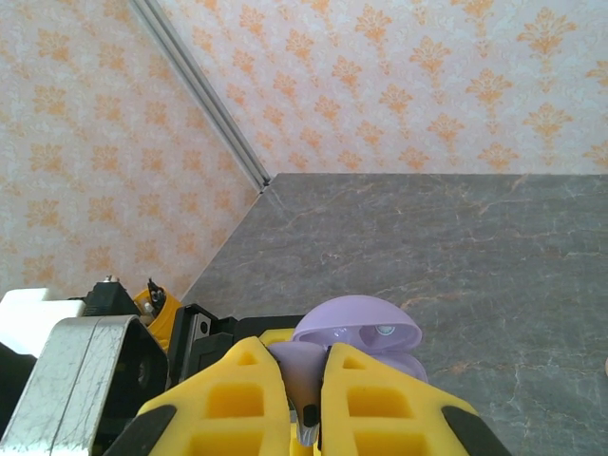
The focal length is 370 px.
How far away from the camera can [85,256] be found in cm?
68.5

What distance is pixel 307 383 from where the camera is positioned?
9.0cm

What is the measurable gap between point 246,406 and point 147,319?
0.580 m

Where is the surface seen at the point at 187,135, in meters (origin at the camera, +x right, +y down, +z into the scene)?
(-0.268, -0.200, 0.826)

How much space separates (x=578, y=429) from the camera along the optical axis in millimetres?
353

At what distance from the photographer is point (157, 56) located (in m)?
0.756

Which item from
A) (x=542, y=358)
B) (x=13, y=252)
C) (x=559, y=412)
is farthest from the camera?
(x=13, y=252)

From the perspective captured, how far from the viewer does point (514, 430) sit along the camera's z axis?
37.3cm

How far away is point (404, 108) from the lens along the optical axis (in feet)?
2.036

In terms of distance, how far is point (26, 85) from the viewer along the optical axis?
595 millimetres

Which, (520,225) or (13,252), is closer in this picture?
(520,225)

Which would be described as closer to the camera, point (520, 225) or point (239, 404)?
point (239, 404)

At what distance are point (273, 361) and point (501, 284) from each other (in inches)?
19.09

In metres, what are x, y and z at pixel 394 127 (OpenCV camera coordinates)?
(0.155, -0.173, 0.661)

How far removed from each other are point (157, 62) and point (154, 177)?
0.235 metres

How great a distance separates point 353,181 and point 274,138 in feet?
0.718

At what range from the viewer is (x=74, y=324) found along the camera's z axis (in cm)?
11.2
